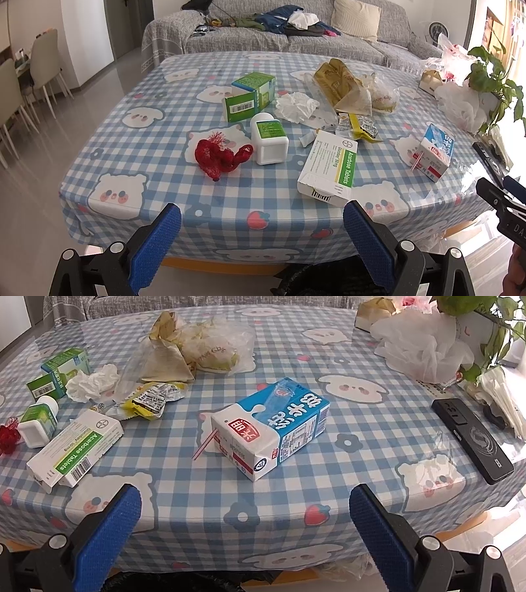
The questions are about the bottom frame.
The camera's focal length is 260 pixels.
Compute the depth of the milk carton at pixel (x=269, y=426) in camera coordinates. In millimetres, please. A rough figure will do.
Approximately 237 millimetres.
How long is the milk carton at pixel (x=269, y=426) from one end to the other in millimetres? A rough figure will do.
Approximately 113 millimetres.
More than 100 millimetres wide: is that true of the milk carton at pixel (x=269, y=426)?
No.
